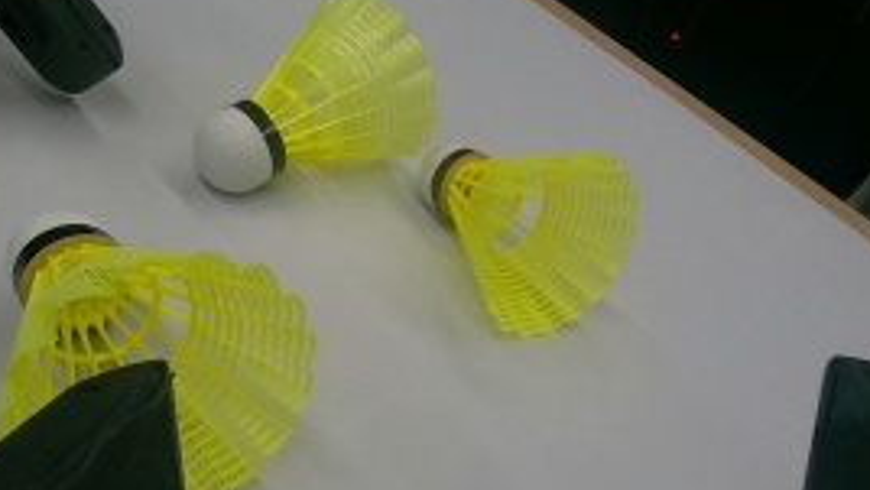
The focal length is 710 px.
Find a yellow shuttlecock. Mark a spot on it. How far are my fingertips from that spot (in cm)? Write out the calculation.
Where the fingertips would meet: pixel (489, 382), depth ~ 11.2 cm
Yellow shuttlecock: pixel (342, 105), depth ~ 24.4 cm
Forward = object depth - fingertip depth = 24.4 - 11.2 = 13.2 cm
Right of the fingertips ~ -4.0 cm
Down from the fingertips ~ -8.8 cm
Total distance = sqrt(forward**2 + right**2 + down**2) = sqrt(13.2**2 + (-4.0)**2 + (-8.8)**2) = 16.4 cm
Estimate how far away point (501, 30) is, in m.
0.45
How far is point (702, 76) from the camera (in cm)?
188.9
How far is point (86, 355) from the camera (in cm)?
17.2
